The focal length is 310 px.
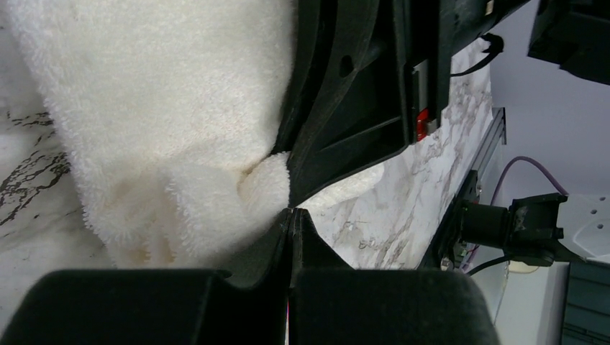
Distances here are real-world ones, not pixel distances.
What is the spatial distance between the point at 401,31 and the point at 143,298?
0.139 meters

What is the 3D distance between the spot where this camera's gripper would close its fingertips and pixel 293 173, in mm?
23

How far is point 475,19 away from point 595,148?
64.9 cm

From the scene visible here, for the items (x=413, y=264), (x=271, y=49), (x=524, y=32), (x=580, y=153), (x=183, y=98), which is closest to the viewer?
(x=183, y=98)

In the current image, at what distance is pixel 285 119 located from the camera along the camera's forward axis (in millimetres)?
165

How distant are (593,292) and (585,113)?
7.193 ft

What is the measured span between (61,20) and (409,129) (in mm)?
156

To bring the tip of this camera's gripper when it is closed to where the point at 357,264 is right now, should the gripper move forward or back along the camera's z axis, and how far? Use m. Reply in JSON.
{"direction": "forward", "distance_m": 0.133}

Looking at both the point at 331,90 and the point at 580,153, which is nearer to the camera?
the point at 331,90

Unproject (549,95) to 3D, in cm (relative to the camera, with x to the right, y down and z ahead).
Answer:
(46.0, -15.4, 58.6)

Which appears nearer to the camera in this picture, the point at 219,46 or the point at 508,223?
the point at 219,46

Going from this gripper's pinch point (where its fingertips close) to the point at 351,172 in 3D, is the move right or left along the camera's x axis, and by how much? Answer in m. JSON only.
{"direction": "right", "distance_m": 0.032}

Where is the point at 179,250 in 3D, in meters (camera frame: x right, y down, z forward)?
(-0.048, 0.028, 0.116)

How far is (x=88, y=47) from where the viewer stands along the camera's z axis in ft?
0.364

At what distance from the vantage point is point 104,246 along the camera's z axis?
12.8 cm

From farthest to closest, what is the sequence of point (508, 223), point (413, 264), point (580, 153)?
point (580, 153)
point (508, 223)
point (413, 264)

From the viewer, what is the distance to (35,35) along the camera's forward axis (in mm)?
98

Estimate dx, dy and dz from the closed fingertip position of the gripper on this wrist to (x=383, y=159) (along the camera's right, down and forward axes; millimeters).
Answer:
(50, -28, 28)

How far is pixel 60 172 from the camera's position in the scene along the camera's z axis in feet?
0.377

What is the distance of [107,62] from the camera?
0.380 ft

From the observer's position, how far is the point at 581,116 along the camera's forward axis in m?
0.580

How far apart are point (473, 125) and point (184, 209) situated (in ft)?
1.748

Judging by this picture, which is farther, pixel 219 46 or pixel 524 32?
pixel 524 32

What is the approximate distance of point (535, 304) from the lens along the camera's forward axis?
2158 mm

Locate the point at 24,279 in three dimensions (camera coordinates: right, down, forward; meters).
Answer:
(-0.101, 0.037, 0.110)

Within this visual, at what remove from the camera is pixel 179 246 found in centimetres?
11.6

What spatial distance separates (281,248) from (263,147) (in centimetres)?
7.7
